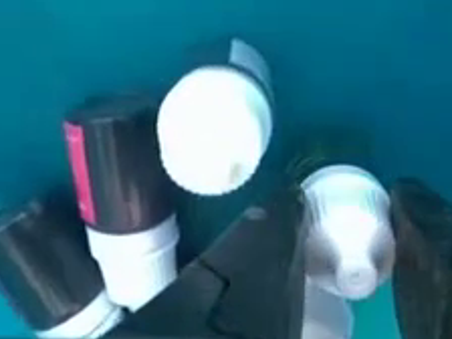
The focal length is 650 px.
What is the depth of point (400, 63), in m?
0.13
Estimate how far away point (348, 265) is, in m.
0.10
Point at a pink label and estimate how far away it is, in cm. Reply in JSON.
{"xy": [79, 172], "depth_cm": 11.8}
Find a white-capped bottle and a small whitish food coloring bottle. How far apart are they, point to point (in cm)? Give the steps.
White-capped bottle: pixel (212, 132), depth ~ 9.7 cm
Small whitish food coloring bottle: pixel (344, 231), depth ~ 9.7 cm
Difference in the image plane ~ 2.4 cm
Depth difference = 9.7 - 9.7 = 0.0 cm
Total distance = sqrt(difference in the image plane**2 + depth difference**2) = sqrt(2.4**2 + 0.0**2) = 2.4 cm
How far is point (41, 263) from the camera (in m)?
0.12
